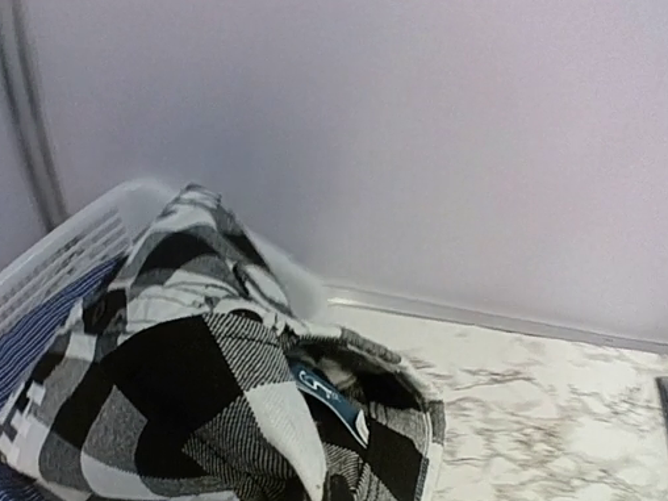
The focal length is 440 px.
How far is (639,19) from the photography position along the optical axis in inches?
10.87

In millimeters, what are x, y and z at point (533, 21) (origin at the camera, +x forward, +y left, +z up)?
(298, -159, 182)

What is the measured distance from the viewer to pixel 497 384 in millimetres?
493

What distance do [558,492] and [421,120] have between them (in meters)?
0.426

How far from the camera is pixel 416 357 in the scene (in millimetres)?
497

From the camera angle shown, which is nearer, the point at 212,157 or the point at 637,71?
the point at 637,71

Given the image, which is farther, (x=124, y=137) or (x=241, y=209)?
(x=241, y=209)

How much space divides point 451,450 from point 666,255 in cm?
36.9

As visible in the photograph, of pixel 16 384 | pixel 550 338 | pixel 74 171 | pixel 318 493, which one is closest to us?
pixel 318 493

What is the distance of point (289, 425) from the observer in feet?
0.281

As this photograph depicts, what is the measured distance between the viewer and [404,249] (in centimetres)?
49.1

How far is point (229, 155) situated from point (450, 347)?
0.334 m

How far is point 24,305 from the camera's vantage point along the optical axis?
35.3cm

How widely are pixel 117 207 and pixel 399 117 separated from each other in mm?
299

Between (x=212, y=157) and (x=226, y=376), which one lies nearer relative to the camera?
(x=226, y=376)

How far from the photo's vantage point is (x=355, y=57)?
1.110ft

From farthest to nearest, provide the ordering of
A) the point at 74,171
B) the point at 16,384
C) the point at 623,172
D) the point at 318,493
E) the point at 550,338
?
1. the point at 550,338
2. the point at 74,171
3. the point at 623,172
4. the point at 16,384
5. the point at 318,493

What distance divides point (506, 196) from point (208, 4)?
33.1 cm

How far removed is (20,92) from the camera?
0.356 metres

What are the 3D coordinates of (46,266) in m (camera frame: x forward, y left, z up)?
(0.369, 0.279, -0.014)

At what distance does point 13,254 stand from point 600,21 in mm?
642

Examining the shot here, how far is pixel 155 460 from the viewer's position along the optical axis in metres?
0.109

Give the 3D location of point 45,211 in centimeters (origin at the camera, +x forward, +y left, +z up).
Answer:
(46.6, 35.5, 5.1)
